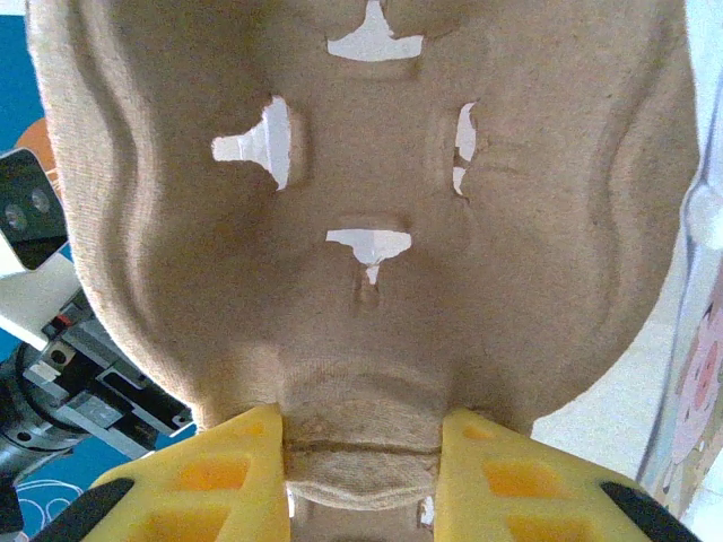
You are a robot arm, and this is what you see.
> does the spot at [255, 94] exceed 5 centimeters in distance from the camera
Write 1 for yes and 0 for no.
1
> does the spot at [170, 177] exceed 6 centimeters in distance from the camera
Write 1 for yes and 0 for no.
1
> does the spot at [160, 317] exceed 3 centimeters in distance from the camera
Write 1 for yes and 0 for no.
1
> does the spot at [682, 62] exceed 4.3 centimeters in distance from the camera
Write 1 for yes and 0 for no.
1
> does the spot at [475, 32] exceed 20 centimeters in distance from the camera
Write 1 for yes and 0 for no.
0
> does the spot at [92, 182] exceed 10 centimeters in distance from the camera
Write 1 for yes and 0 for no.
0
